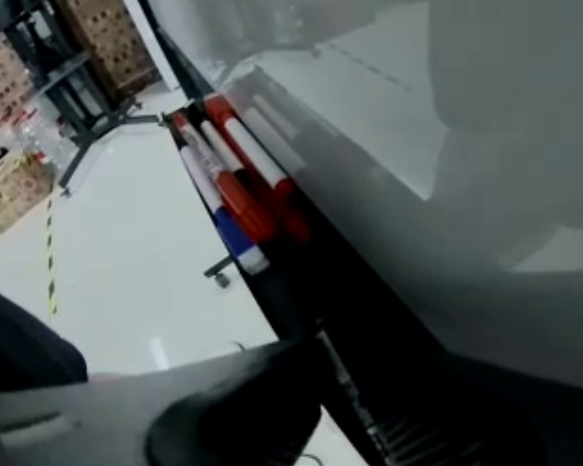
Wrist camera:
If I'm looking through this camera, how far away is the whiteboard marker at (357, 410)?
about 0.10 m
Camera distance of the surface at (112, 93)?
about 1.95 m
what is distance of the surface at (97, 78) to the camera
about 1.79 m
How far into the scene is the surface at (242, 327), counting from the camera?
about 1.00 m
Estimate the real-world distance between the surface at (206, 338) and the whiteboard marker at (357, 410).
about 1.02 m
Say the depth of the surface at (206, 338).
about 1.01 m
